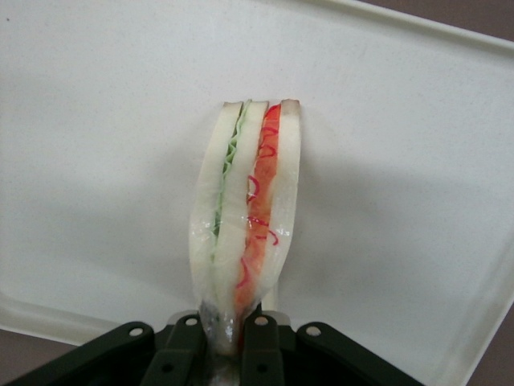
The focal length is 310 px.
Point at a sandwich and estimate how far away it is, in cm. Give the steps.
Pixel: (245, 221)
Edge pixels: (190, 220), (292, 232)
Span in the image = sqrt((292 - 190)^2 + (232 - 220)^2) = 103 px
True span ≈ 4.7 cm
Depth = focal length * true span / span in the image = 310 * 4.7 / 103 = 14.1 cm
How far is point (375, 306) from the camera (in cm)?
22.7
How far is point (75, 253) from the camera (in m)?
0.225
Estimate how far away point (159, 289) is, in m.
0.231
